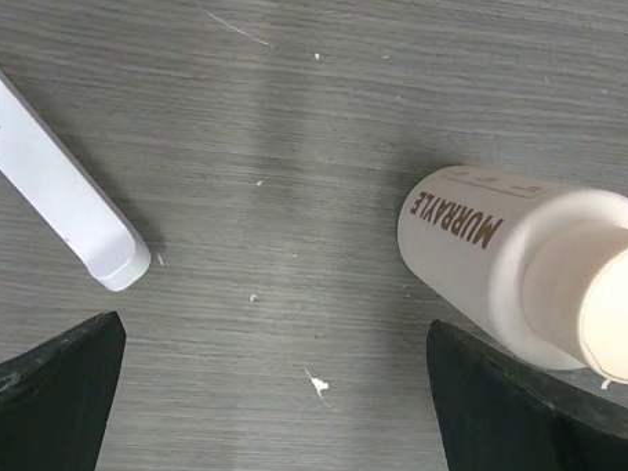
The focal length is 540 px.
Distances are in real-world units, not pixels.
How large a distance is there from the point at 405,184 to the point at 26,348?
9.25 inches

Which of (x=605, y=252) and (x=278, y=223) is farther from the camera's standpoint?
(x=278, y=223)

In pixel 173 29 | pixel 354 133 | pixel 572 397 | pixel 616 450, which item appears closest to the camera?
pixel 616 450

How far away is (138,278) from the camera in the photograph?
0.298 meters

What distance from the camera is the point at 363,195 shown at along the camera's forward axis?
0.308 meters

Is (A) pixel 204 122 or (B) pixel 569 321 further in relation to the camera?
(A) pixel 204 122

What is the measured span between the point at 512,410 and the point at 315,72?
0.752 ft

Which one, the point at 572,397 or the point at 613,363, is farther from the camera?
the point at 613,363

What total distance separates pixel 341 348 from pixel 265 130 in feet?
0.443

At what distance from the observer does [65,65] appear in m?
0.271

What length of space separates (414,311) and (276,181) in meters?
0.114

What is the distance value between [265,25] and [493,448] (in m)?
0.240

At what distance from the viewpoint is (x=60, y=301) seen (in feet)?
0.963

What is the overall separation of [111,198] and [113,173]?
0.014 meters

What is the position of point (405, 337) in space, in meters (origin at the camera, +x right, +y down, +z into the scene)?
(0.055, 0.062, 0.329)

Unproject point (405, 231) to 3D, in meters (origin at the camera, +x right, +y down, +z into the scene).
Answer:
(0.049, -0.002, 0.296)

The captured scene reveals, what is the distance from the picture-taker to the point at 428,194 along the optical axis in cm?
28.2

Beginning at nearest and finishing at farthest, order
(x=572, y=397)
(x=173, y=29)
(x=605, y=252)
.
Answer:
(x=572, y=397) < (x=605, y=252) < (x=173, y=29)

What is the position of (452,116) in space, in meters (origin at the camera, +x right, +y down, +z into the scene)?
(0.076, -0.065, 0.307)

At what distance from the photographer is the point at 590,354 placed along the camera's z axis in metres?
0.170

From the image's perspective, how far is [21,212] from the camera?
28.1 cm

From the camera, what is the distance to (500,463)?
0.333 feet

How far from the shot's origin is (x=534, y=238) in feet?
0.631
